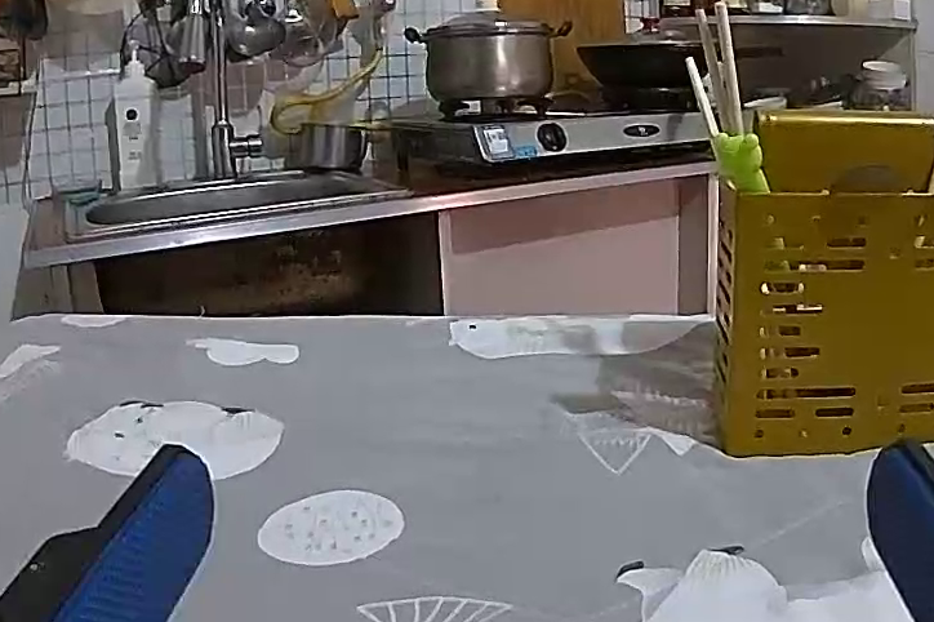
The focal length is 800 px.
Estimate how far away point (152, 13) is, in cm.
138.7
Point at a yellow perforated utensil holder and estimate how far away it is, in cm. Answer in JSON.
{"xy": [861, 311], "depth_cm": 35.2}
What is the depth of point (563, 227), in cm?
139.8
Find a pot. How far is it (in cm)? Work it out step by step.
Location: (481, 56)
Edges: (487, 5), (490, 101)
Apparent size = √((490 - 487)² + (101 - 5)²) = 96 px
Actual size ≈ 18.3 cm
Depth = focal length · actual size / apparent size = 800 · 18.3 / 96 = 152.5 cm
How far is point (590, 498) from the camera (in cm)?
33.6
